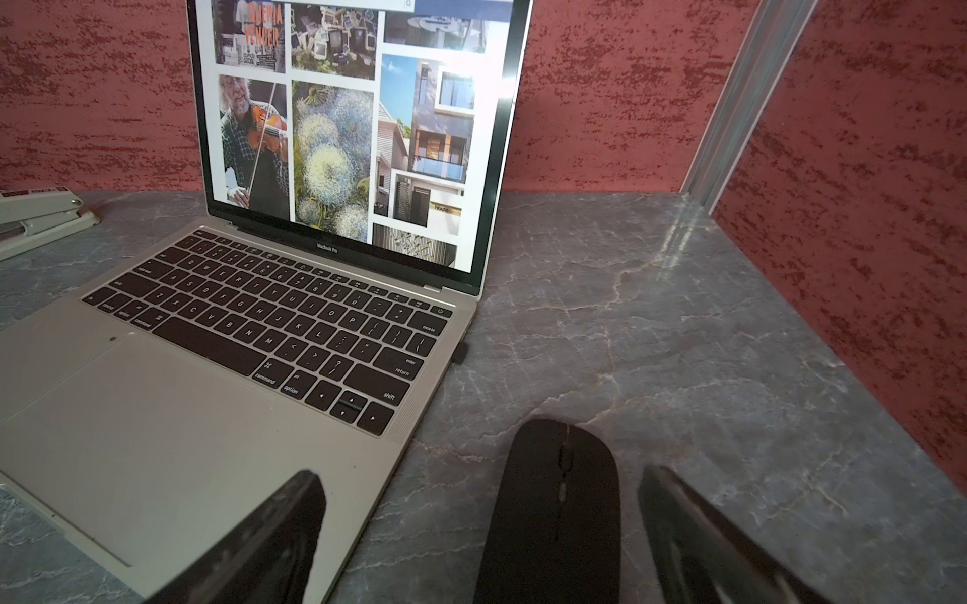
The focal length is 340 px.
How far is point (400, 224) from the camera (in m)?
0.279
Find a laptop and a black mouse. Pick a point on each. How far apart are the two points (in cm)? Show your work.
Laptop: at (250, 357), depth ~ 23.1 cm
Black mouse: at (552, 550), depth ~ 15.0 cm
Gap in the image plane ~ 19.9 cm
Depth gap = 23.1 - 15.0 = 8.1 cm
Straight-line distance = sqrt(gap in the image plane**2 + depth gap**2) = sqrt(19.9**2 + 8.1**2) = 21.5 cm
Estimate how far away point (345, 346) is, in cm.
23.8
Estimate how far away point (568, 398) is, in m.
0.223
